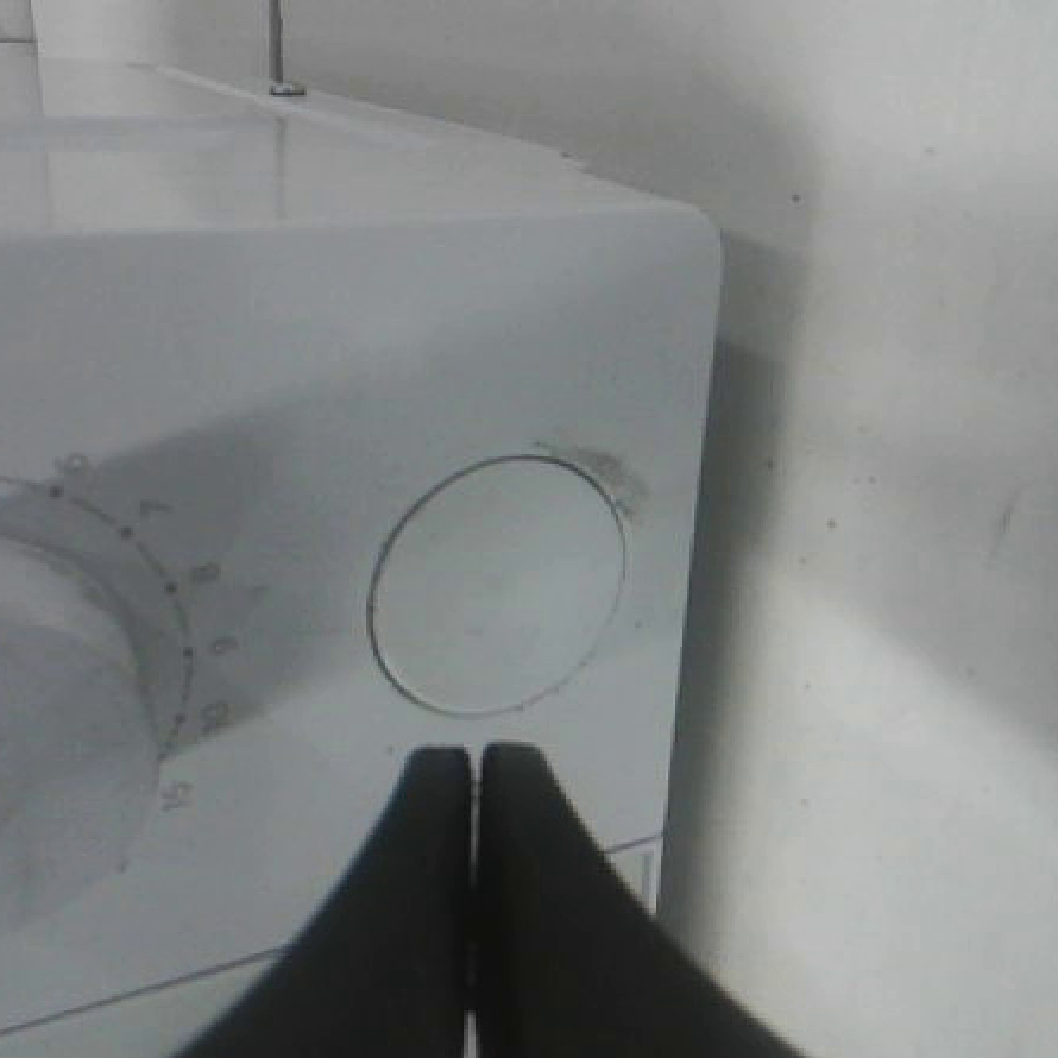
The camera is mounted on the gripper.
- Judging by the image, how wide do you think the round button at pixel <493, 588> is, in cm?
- about 3.6 cm
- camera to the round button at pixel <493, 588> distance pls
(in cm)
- about 14.8 cm
